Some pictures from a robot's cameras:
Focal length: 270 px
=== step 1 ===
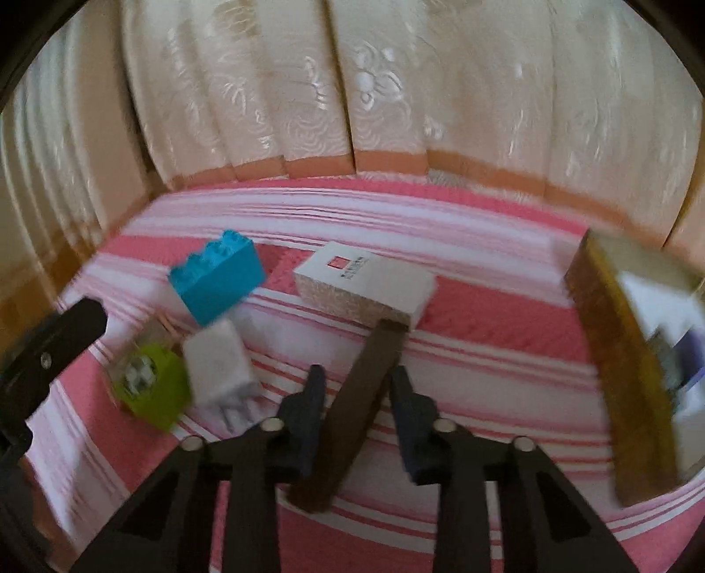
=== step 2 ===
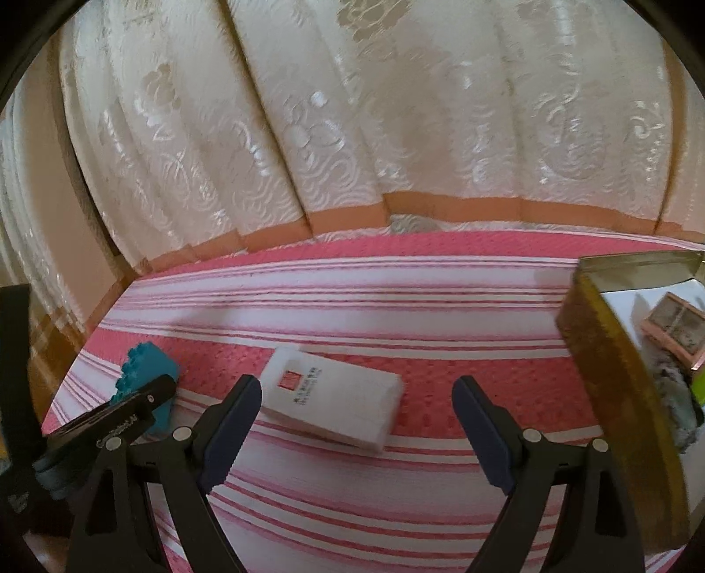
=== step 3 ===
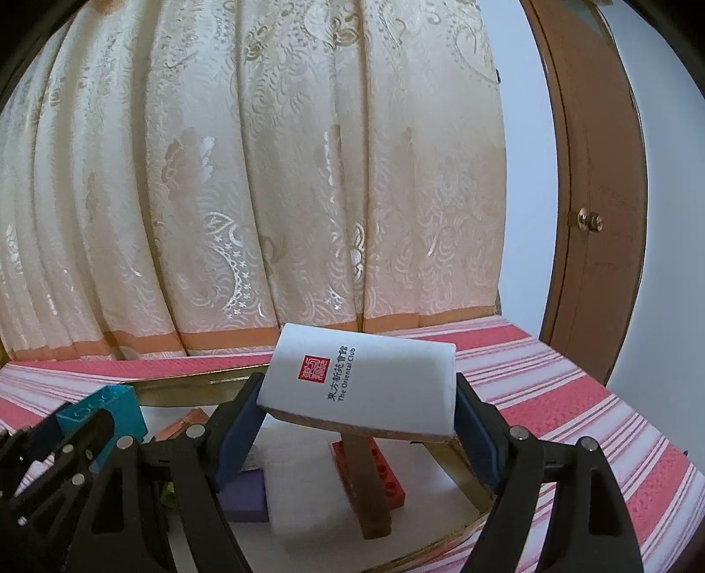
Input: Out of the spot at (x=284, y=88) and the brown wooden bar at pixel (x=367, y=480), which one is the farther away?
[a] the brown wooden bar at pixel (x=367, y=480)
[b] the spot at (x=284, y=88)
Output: b
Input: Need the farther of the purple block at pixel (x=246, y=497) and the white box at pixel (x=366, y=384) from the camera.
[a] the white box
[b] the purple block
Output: b
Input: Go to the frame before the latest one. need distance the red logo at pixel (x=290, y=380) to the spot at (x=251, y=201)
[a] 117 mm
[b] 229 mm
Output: b
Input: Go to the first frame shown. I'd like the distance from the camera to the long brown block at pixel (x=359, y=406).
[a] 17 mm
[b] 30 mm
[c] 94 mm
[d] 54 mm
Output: c
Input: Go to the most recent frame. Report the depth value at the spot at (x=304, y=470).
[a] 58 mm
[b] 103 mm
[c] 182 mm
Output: c
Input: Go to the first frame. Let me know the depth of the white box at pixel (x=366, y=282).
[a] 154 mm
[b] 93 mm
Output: a
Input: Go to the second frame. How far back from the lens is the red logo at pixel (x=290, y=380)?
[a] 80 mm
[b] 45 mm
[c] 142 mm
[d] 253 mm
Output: c
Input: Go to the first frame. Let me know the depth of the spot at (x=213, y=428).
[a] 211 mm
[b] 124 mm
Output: b
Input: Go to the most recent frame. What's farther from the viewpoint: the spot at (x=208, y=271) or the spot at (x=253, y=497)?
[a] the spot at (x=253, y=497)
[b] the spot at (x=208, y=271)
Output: b
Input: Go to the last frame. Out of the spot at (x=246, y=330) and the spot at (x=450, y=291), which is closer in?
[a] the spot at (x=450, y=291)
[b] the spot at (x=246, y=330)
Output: b
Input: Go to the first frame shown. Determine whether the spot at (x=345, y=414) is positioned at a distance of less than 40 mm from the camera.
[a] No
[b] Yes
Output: a
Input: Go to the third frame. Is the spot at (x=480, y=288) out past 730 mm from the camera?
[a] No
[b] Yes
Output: a
